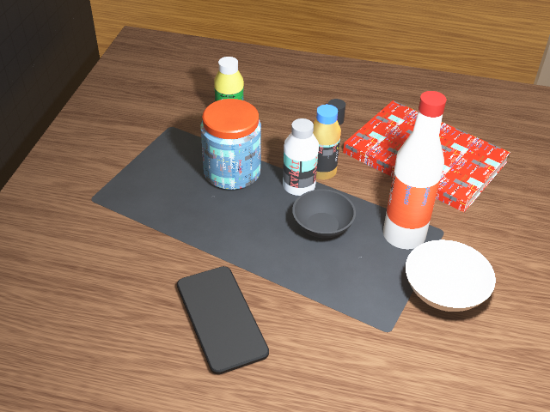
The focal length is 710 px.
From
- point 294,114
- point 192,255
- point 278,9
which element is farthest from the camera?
point 278,9

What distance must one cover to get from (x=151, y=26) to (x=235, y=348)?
6.485 feet

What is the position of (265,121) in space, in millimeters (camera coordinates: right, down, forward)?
(-15, -140, 1178)

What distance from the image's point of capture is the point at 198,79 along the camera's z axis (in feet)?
4.14

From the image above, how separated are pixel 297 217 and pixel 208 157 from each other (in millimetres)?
157

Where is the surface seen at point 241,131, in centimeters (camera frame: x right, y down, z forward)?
(-4.6, -10.3, 98.3)

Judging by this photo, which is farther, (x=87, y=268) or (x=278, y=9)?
(x=278, y=9)

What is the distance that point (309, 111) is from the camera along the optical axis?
1.20m

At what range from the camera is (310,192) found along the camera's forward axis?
1013 millimetres

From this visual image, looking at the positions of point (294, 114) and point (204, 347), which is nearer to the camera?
point (204, 347)

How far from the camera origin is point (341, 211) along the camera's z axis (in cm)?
101.2

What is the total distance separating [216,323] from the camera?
0.87 meters

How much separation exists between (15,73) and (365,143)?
1.900ft

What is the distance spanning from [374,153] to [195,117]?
0.30 metres

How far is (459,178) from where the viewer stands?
1057mm

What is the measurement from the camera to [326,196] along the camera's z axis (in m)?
1.02

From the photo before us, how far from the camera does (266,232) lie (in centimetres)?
99.6

